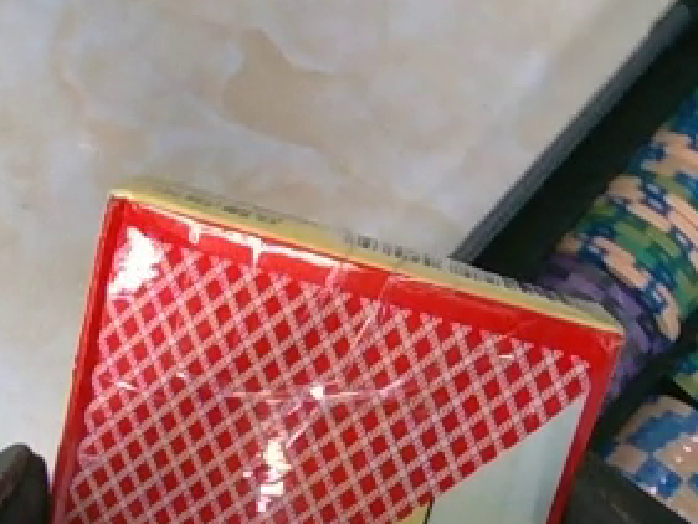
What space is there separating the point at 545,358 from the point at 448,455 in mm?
16

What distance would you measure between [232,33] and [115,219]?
8.50 inches

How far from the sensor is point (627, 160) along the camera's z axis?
0.295m

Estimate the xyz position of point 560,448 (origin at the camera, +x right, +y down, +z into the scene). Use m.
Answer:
(0.025, 0.022, 0.128)

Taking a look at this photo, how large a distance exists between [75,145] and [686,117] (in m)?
0.177

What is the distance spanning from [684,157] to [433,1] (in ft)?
0.324

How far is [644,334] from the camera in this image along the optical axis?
0.904 ft

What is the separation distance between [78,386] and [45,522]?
26 mm

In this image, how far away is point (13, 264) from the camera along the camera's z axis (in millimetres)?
318

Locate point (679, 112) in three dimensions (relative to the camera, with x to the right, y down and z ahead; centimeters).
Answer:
(9.0, -4.0, 29.6)

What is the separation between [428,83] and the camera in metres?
0.334

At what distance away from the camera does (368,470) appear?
5.12 inches

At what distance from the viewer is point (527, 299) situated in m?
0.130

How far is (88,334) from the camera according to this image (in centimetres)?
13.3

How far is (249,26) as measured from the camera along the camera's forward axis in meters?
0.337

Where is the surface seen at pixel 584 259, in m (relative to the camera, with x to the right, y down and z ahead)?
(0.061, 0.000, 0.278)

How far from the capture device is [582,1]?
13.43 inches

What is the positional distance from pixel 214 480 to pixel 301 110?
0.212m
